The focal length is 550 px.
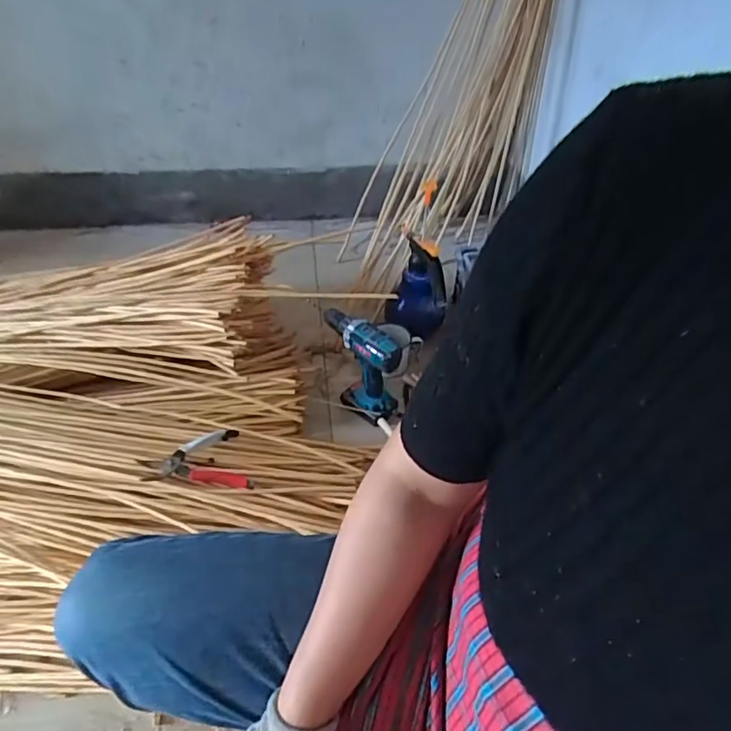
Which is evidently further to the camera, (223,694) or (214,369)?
(214,369)

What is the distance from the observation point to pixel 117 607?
0.461m

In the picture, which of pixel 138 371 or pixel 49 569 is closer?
pixel 49 569

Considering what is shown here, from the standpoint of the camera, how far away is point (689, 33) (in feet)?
3.522

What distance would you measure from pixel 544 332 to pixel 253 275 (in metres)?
0.923

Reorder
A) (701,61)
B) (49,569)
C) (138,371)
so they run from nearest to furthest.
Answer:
1. (49,569)
2. (138,371)
3. (701,61)

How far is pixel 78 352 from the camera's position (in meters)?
1.004

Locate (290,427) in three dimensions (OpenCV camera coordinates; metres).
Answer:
(-0.147, 0.121, 1.066)

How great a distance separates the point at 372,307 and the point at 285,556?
920 mm

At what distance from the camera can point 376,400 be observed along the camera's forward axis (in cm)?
110.4

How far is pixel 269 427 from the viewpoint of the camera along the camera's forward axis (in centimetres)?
105.2

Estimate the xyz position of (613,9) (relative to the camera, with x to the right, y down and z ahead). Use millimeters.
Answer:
(491, -706, 1080)

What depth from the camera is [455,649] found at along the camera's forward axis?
0.397 m

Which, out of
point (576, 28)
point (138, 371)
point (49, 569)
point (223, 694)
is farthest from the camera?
point (576, 28)

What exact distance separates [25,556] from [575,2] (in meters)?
1.567

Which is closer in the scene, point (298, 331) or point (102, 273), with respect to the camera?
point (102, 273)

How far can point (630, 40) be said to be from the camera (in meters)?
1.079

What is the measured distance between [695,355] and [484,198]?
1572 millimetres

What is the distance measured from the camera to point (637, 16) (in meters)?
1.046

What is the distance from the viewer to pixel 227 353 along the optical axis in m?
0.975

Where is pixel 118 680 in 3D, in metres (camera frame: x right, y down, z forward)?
(-0.209, 0.266, 0.461)

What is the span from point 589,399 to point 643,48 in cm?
116.8

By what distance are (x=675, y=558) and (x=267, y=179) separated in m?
1.520
